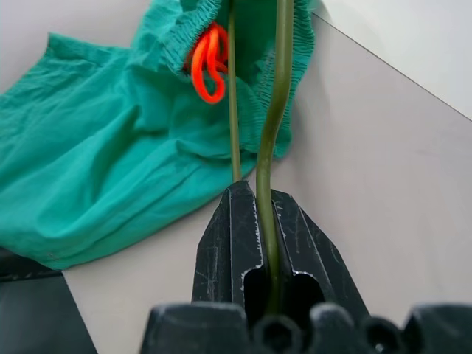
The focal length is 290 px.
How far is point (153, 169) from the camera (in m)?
0.203
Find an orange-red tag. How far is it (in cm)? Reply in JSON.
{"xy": [210, 62], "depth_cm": 16.7}
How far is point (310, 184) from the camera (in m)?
0.253
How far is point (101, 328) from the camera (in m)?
0.201
